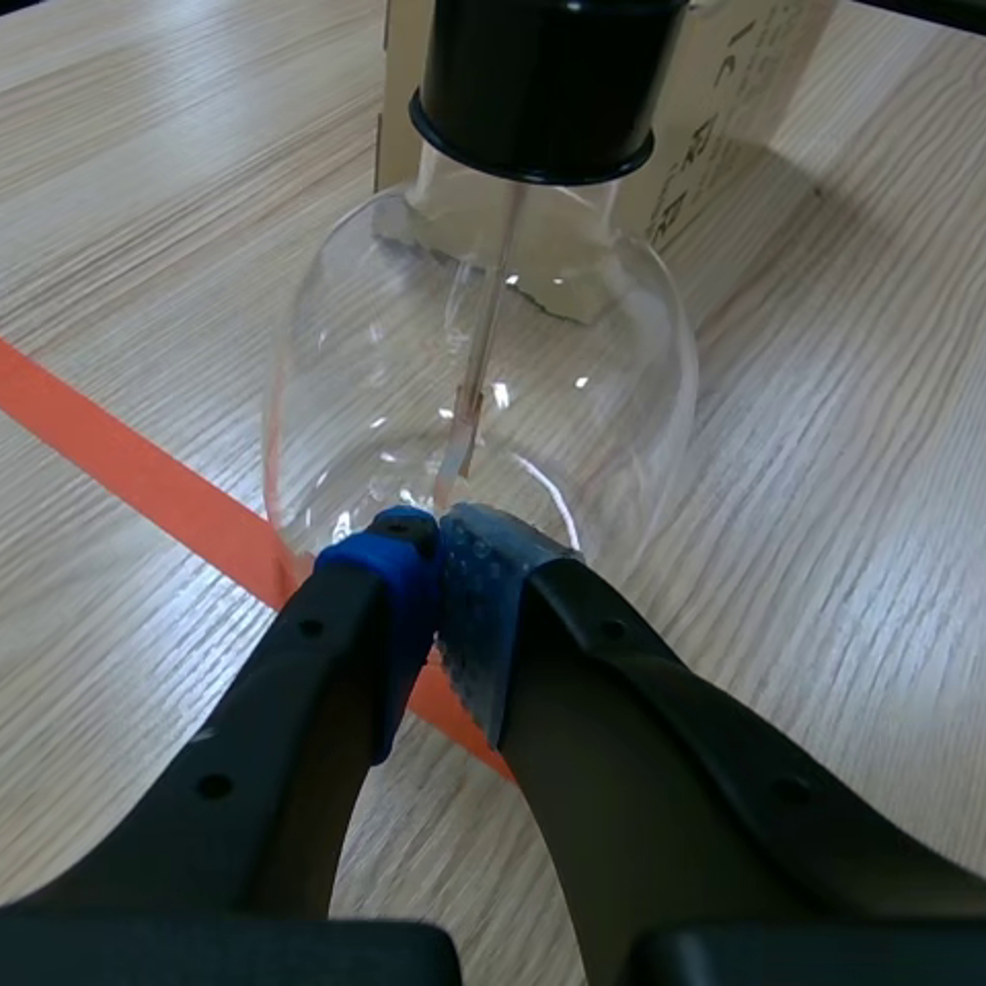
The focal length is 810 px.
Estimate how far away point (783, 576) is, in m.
0.219
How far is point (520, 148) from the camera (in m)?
0.120
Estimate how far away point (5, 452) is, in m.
0.231
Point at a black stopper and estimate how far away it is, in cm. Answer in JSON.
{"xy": [543, 85], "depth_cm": 11.3}
